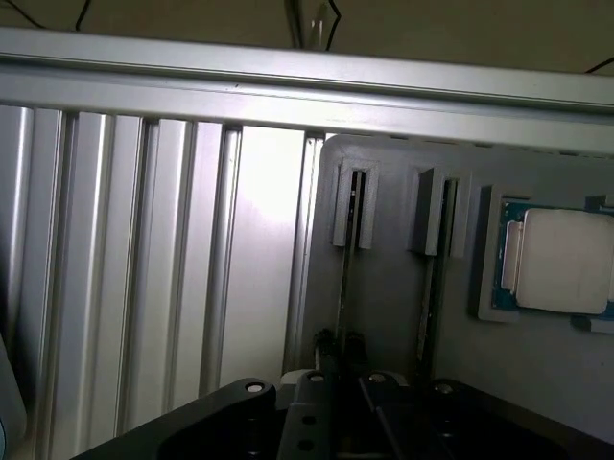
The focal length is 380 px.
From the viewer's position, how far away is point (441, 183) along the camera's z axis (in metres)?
0.148

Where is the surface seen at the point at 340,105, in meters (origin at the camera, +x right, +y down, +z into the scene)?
(0.016, -0.059, 0.173)

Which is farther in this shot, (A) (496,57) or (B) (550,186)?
(A) (496,57)

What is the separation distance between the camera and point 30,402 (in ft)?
0.588

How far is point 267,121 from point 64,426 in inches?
6.91

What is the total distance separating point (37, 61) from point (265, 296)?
154 millimetres

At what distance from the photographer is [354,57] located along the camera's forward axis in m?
0.172

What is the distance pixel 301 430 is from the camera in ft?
0.266

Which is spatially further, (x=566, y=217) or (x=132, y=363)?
(x=132, y=363)

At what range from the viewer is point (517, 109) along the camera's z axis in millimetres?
174

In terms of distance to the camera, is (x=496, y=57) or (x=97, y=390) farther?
(x=496, y=57)

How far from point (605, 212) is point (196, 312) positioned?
185 mm

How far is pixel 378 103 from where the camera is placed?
0.577 ft

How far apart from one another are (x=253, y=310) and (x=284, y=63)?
0.115m

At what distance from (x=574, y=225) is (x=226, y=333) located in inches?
6.18

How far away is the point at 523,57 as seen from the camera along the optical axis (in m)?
0.973

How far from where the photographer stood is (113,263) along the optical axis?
0.178 meters

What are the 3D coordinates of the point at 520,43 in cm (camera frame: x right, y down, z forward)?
(55.8, -49.8, 97.4)

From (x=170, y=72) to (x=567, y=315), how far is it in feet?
0.693

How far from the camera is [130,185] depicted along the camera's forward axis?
0.177m

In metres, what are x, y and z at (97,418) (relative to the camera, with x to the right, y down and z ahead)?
(-0.100, 0.089, 0.179)

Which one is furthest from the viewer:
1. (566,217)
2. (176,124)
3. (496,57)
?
(496,57)

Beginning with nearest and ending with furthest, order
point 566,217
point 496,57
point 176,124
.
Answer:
1. point 566,217
2. point 176,124
3. point 496,57
